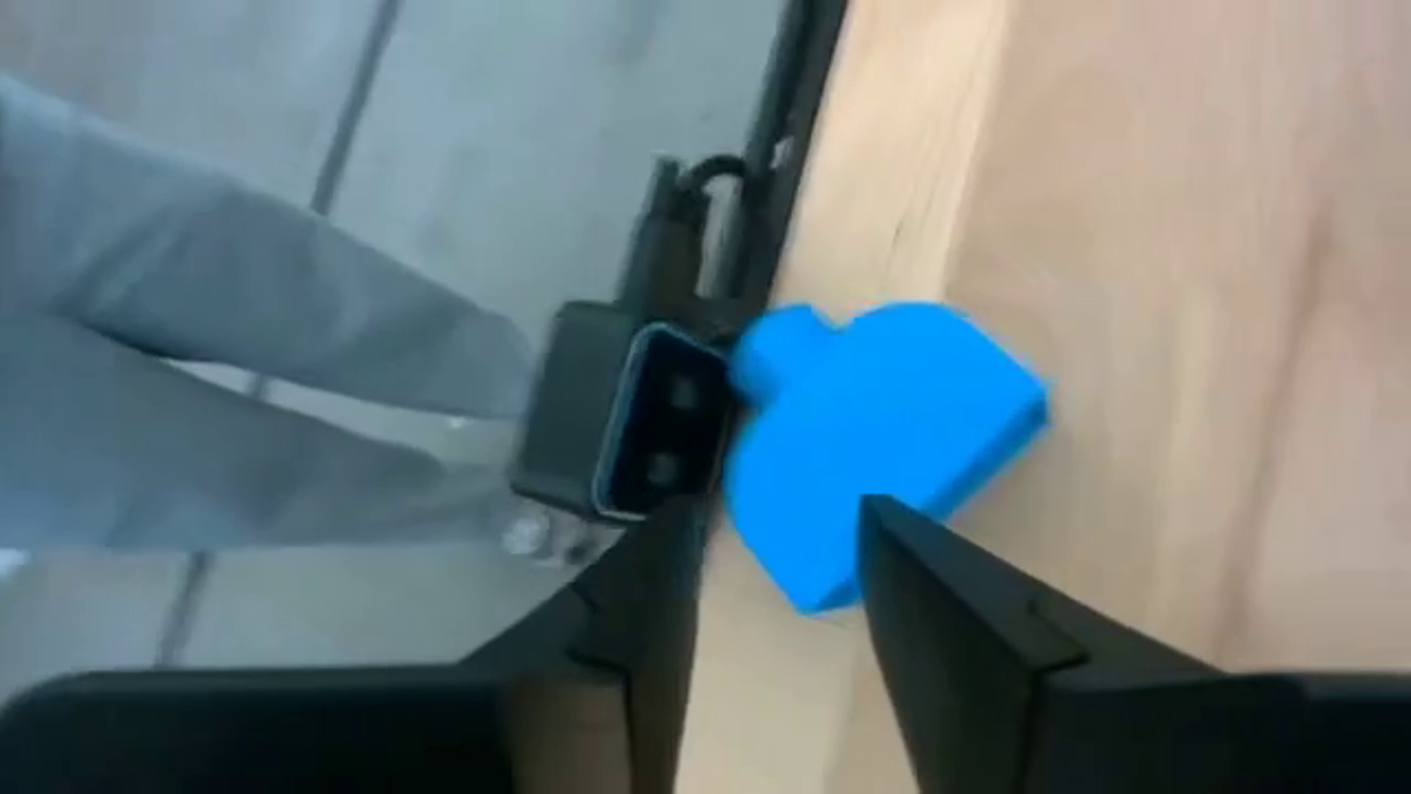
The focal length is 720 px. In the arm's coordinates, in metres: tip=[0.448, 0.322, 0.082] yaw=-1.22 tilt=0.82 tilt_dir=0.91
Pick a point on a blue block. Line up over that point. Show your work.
Blue block: pixel (882, 444)
Spot straight below the gripper: (841, 544)
Error right in the picture ≈ 0.009 m
Error up in the picture ≈ 0.017 m
Picture right, in the arm's axes = (cos(yaw), sin(yaw)) = (cos(-1.22), sin(-1.22)) = (0.344, -0.939)
Picture up, in the arm's axes = (-sin(yaw), cos(yaw)) = (0.939, 0.344)
Move = error right × picture right + error up × picture up = 0.009 × (0.344, -0.939) + 0.017 × (0.939, 0.344) = (0.019, -0.003) m
Goal = tip + move = (0.448, 0.322) + (0.019, -0.003) = (0.467, 0.319) m
Length of the move = √(0.019² + (-0.003)²) = 0.019 m
Lined up before the move (within 0.02 m)? 0.019 < 0.02, so yes
